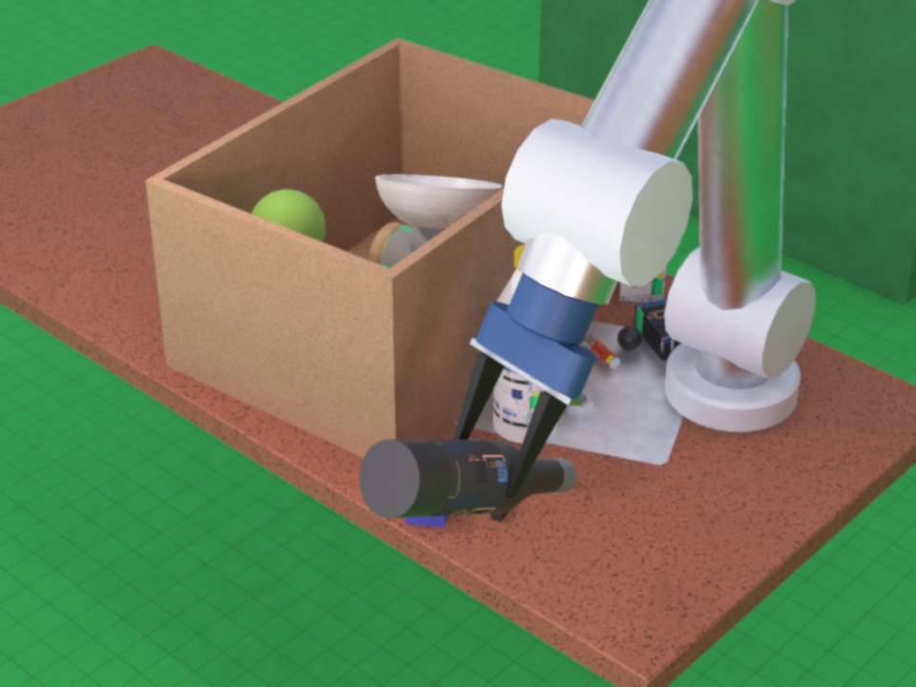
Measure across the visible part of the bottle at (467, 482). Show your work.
Physical span ≈ 5.8 cm
Edges: (467, 440), (467, 514)
Span in pixels = 514 - 440 = 74 px
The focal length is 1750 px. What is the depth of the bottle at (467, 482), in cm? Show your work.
Distance from the camera = focal length × physical span / span in pixels = 1750 × 5.8 / 74 = 137.2 cm
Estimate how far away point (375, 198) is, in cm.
201.2
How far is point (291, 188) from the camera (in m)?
1.872
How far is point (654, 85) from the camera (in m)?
1.352
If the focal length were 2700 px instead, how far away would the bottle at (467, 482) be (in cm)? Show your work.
Distance from the camera = focal length × physical span / span in pixels = 2700 × 5.8 / 74 = 211.6 cm
